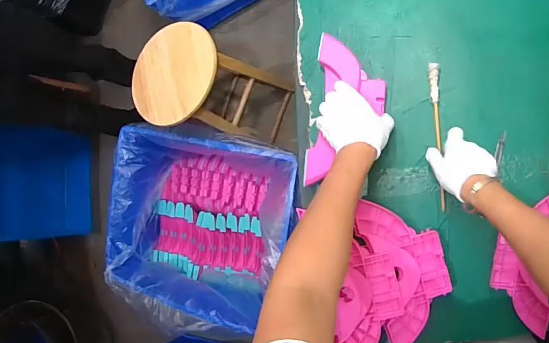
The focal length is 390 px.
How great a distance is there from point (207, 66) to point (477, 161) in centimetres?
71.0

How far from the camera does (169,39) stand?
102.8 centimetres

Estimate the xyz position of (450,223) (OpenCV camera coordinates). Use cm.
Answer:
(27.0, 8.3, 56.0)

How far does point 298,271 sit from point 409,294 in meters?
0.259

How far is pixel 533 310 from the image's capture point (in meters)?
0.483

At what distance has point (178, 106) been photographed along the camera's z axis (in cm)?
98.8

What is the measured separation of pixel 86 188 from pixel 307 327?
1827 mm

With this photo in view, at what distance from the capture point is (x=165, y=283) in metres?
1.314

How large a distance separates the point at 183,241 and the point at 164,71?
744mm

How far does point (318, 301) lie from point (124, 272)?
115.7 cm

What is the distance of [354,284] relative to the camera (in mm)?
550

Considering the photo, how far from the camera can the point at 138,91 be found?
1050 millimetres

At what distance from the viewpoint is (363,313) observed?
54.7 centimetres

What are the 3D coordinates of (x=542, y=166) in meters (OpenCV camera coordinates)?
(0.413, -0.008, 0.508)

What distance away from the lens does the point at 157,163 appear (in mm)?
1423

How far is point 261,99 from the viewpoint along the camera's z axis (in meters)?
1.555

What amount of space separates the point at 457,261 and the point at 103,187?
5.805 feet

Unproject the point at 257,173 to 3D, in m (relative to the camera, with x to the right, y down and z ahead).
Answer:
(-0.063, 0.008, 1.441)
